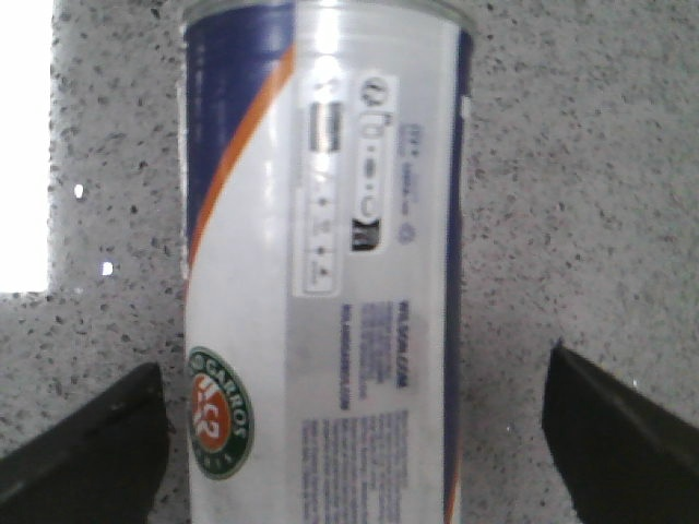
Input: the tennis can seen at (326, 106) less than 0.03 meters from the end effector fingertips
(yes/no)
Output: no
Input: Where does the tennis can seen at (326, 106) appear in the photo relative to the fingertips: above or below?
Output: above
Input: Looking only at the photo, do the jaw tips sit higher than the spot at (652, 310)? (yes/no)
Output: no
